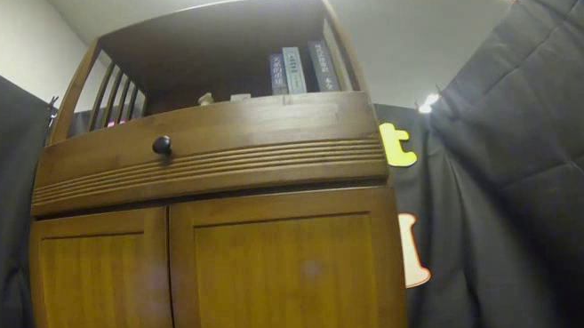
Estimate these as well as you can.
Between point x=388, y=292 and point x=380, y=103, the one that lies farther from the camera is point x=380, y=103.
Relative to the camera, point x=192, y=303 sits at a depth of 27.3 cm.
Between point x=437, y=64 and point x=142, y=165, the one that lies farther from the camera is point x=437, y=64.
Point x=321, y=96 and point x=142, y=165 are 27.0 cm apart.
